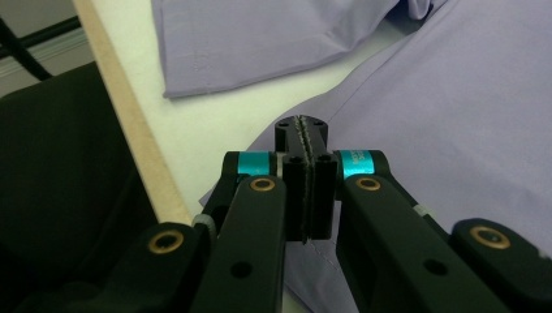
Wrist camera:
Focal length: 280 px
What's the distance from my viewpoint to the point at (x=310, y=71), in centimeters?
14.8 centimeters.
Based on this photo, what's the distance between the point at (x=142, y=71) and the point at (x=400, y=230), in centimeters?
14.3 centimeters.
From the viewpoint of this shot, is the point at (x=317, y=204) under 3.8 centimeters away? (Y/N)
N.
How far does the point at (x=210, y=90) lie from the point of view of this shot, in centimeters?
14.3 centimeters.
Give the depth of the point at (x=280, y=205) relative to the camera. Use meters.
0.067 meters.
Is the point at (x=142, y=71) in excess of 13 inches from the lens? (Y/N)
N.
